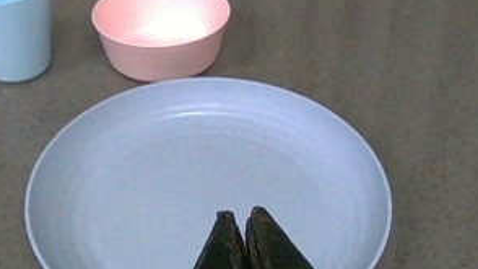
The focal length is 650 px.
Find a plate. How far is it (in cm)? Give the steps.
Pixel: (129, 188)
Edges: (30, 237), (380, 163)
Size in the image = √((380 − 30)² + (237 − 163)²) = 358 px
True size ≈ 21.8 cm
Depth = focal length × true size / size in the image = 650 × 21.8 / 358 = 39.6 cm
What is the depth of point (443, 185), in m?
0.437
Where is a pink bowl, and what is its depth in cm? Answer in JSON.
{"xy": [161, 25], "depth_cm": 60.2}
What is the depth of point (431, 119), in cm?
49.8
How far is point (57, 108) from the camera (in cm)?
51.6
